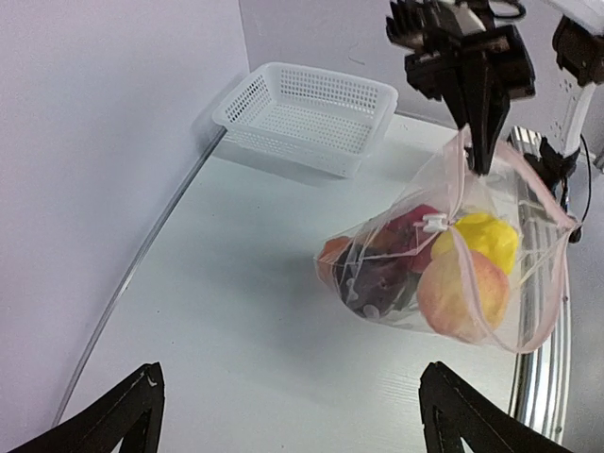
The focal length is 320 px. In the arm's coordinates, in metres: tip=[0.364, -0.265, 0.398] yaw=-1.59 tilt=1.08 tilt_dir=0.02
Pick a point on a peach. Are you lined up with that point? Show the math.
Peach: at (454, 313)
Where the gripper would land if it went straight down: (314, 418)
Offset right in the picture ≈ 0.115 m
Offset up in the picture ≈ 0.060 m
Picture right, in the arm's axes = (cos(yaw), sin(yaw)) = (cos(-1.59), sin(-1.59)) = (-0.019, -1.000)
Picture up, in the arm's axes = (-sin(yaw), cos(yaw)) = (1.000, -0.019)
Move = offset right × picture right + offset up × picture up = 0.115 × (-0.019, -1.000) + 0.060 × (1.000, -0.019) = (0.058, -0.116) m
Goal = tip + move = (0.364, -0.265) + (0.058, -0.116) = (0.422, -0.381) m
Length of the move = √(0.058² + (-0.116)²) = 0.130 m
Lined up (within 0.02 m)? 0.130 ≥ 0.02, so no
